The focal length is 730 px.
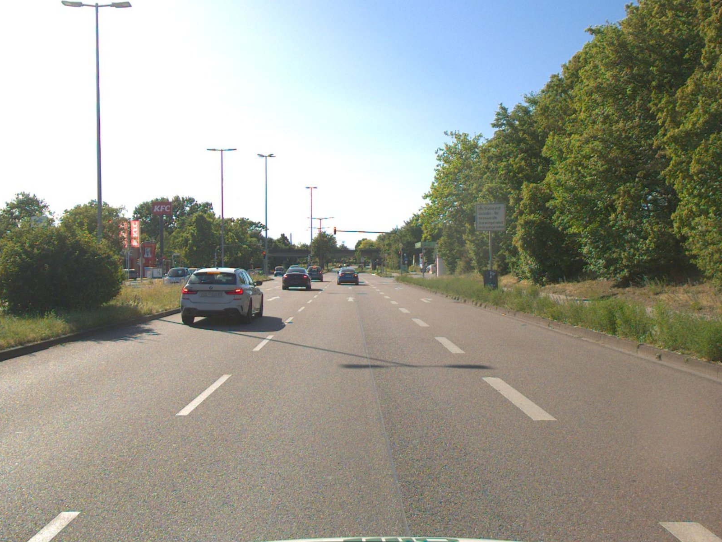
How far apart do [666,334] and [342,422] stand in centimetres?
816

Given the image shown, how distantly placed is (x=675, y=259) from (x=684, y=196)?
19.9 ft

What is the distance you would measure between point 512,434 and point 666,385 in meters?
3.98

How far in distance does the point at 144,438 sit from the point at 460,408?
3.35 metres

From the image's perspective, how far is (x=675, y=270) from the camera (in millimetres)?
26719

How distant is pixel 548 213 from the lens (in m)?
38.0

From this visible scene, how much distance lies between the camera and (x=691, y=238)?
68.6 ft

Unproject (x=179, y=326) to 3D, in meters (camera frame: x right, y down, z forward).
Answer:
(-4.52, 1.31, 18.13)

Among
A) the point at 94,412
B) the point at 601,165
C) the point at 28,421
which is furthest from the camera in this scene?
the point at 601,165

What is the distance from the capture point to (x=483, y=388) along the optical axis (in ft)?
30.6

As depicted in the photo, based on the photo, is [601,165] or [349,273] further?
[349,273]

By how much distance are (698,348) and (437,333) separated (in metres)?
6.49

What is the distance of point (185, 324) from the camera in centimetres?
1905

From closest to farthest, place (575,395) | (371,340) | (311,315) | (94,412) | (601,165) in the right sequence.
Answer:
(94,412) < (575,395) < (371,340) < (311,315) < (601,165)

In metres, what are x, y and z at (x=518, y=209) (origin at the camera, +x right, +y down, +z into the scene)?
(8.70, -3.25, 40.28)

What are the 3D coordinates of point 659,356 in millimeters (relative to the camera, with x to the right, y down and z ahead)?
(5213, 1418, 12703)

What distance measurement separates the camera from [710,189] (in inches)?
780

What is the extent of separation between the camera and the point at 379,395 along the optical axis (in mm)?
8635

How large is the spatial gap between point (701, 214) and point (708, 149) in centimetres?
180

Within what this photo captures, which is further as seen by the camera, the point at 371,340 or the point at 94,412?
the point at 371,340

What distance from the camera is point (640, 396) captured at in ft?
29.0

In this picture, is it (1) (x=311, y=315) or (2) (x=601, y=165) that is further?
(2) (x=601, y=165)

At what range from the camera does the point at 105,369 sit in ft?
34.7
